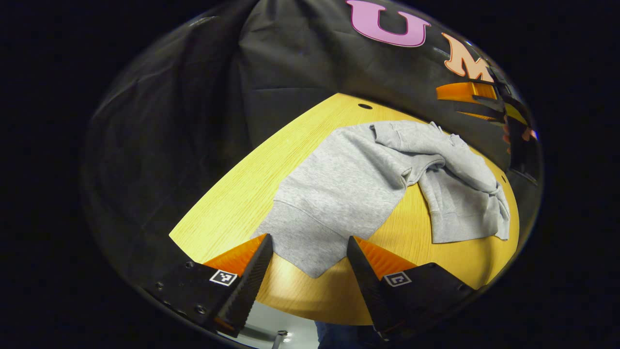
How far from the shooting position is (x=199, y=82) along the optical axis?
0.942ft

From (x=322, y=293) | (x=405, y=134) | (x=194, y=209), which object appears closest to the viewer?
(x=322, y=293)

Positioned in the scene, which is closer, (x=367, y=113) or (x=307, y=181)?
(x=307, y=181)

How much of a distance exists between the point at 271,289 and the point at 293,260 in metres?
0.042

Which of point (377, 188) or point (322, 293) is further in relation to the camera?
point (377, 188)

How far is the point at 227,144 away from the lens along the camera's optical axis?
559 millimetres

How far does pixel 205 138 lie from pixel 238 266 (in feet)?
1.708

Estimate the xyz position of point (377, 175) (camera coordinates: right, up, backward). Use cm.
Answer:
(10.4, 0.4, -22.4)

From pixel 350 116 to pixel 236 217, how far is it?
1.269ft

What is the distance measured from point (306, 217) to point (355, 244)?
62mm

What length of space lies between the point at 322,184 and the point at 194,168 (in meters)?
0.472

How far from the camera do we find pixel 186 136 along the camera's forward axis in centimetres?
34.2

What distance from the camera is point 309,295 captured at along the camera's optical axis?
104 mm

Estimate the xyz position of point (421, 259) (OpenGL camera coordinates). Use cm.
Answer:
(14.2, -11.8, -13.2)

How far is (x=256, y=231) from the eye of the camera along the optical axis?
0.483 ft

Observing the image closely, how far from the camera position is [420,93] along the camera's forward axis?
39.3 cm

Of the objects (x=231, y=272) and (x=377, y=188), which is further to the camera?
(x=377, y=188)

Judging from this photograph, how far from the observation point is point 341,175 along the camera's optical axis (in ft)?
0.712

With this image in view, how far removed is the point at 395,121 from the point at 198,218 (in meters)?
0.469

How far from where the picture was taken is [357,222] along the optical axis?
0.164 metres

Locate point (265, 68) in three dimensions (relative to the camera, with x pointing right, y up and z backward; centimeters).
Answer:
(-17.6, 48.4, -44.2)

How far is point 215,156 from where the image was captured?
1.688ft

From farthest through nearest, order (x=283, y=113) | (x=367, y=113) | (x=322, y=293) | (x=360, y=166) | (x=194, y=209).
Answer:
(x=283, y=113), (x=367, y=113), (x=360, y=166), (x=194, y=209), (x=322, y=293)
